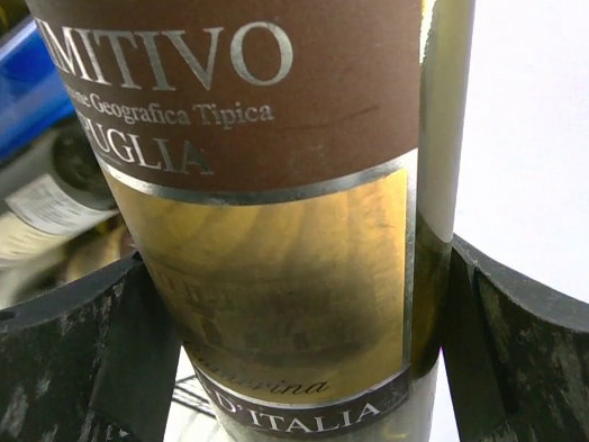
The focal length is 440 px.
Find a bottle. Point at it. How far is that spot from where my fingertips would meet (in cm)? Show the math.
Where the fingertips would meet: at (313, 233), depth ≈ 14.9 cm
Bottle: at (47, 195), depth ≈ 28.0 cm
Forward = object depth - fingertip depth = 28.0 - 14.9 = 13.1 cm
Right of the fingertips ≈ -17.6 cm
Down from the fingertips ≈ -0.6 cm
Distance = sqrt(forward^2 + right^2 + down^2) = sqrt(13.1^2 + (-17.6)^2 + (-0.6)^2) = 21.9 cm
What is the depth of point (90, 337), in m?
0.081
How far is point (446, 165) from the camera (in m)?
0.080
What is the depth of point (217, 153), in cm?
6.0
